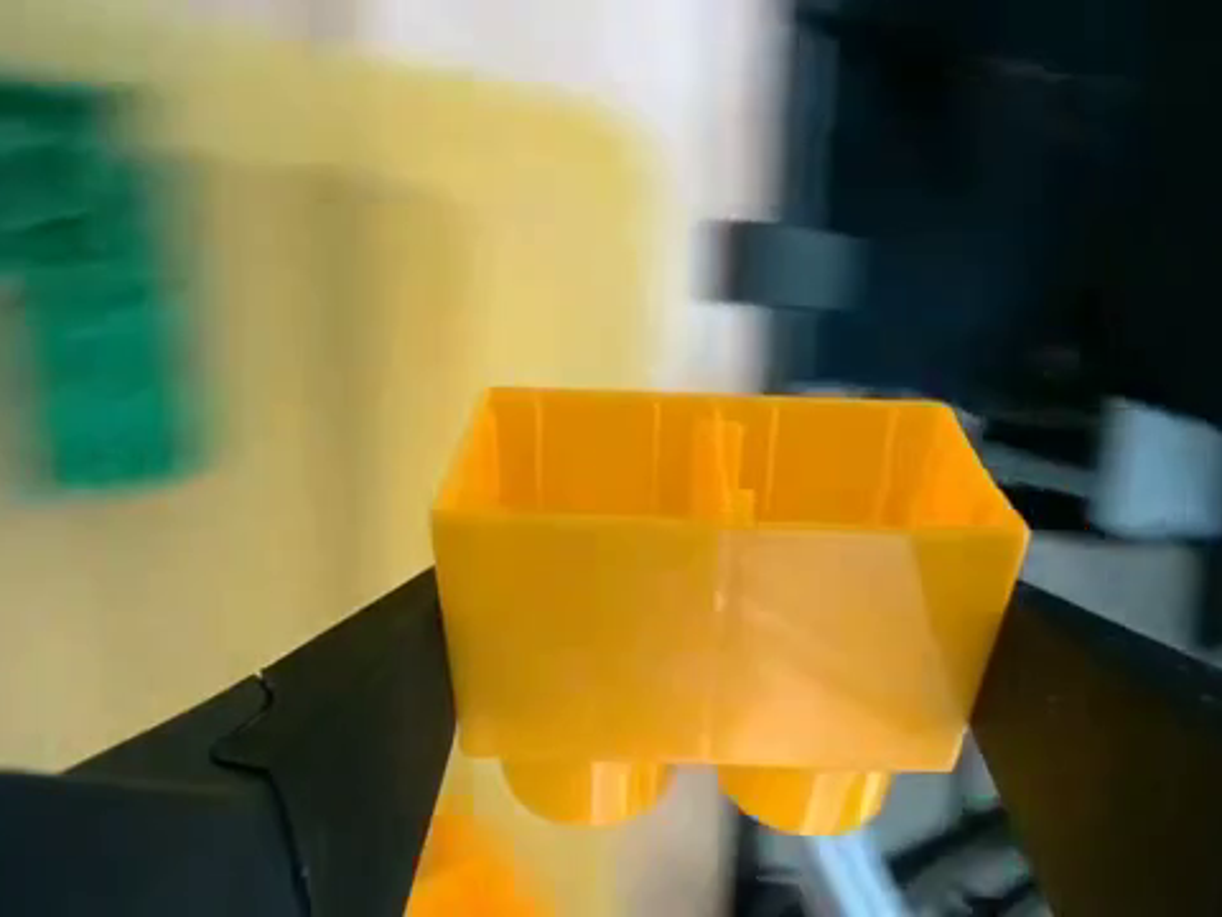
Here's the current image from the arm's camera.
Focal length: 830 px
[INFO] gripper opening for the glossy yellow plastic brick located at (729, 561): 2.4 inches
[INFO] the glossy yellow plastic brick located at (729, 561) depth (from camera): 3.5 inches
